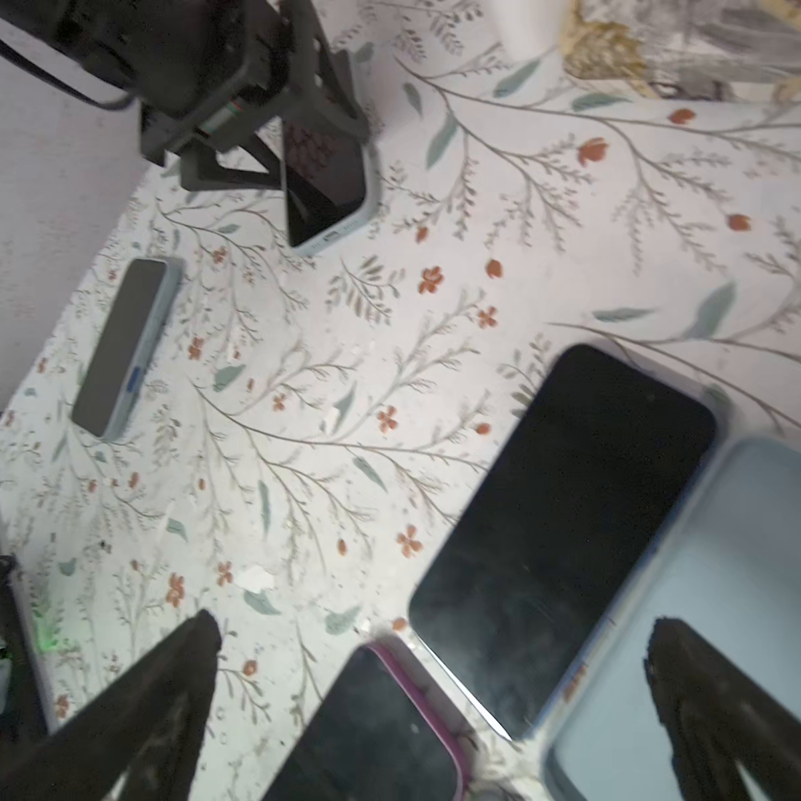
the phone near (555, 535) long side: 14.7 centimetres
